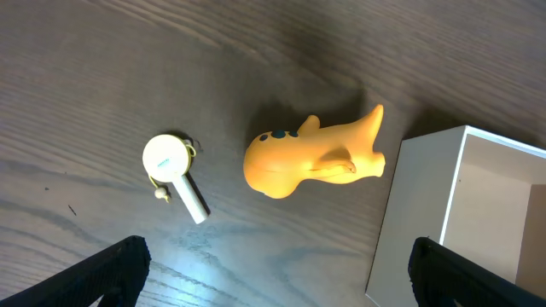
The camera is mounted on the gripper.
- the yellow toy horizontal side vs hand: right
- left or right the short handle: left
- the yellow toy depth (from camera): 10.1 inches
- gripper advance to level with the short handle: 7.0 inches
